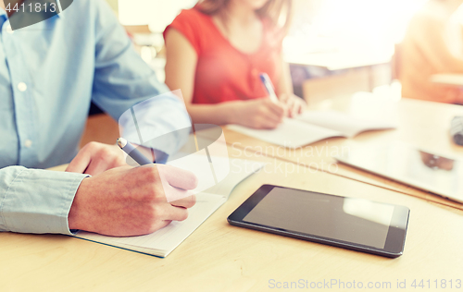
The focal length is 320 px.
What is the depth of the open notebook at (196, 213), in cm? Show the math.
Edges: (93, 241), (261, 162)
Actual size: about 24.1 cm
Size in pixels = sqrt((261 - 93)^2 + (241 - 162)^2) = 186 px
Depth = focal length * actual size / size in pixels = 320 * 24.1 / 186 = 41.5 cm
